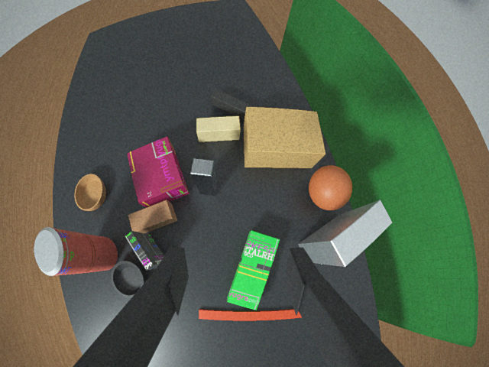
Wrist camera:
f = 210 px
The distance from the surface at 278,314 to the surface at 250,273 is 84 mm.
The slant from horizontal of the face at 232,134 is 89°.
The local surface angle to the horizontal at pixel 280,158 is 90°.
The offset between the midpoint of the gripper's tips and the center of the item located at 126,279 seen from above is 158 mm.
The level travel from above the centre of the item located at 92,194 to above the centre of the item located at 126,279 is 153 mm.
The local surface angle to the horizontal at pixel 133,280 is 0°.
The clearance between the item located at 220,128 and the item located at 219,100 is 18 mm.
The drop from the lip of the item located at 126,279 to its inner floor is 14 mm.
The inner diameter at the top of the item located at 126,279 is 47 mm.
